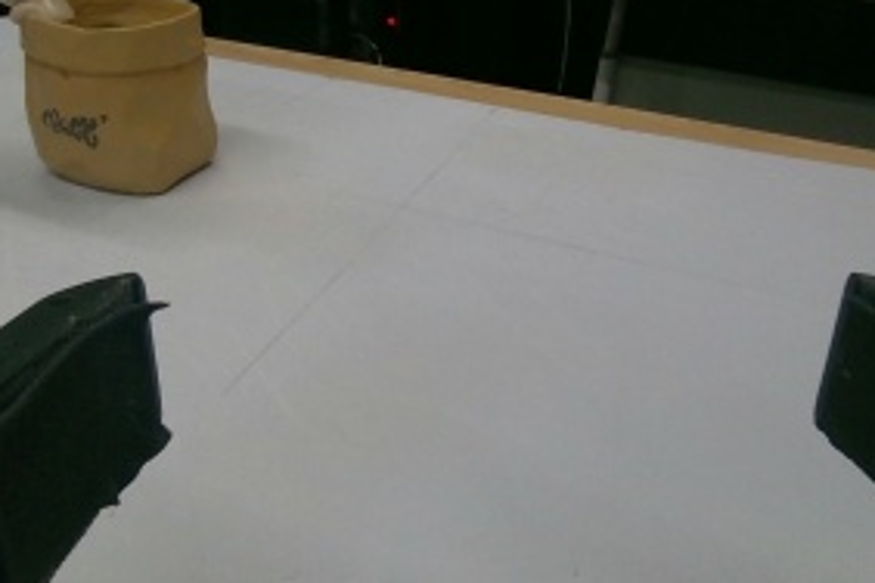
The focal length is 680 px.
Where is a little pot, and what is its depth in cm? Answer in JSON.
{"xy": [116, 94], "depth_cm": 28.6}
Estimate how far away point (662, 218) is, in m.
0.314
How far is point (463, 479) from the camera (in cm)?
18.6
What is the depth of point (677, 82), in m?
1.600
